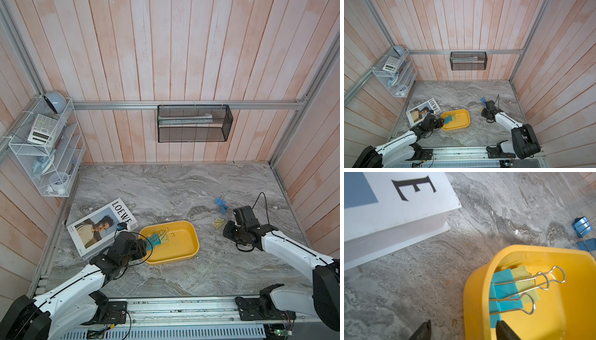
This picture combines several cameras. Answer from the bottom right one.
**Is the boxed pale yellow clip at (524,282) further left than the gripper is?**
No

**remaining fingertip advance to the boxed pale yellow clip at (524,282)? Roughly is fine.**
5 cm

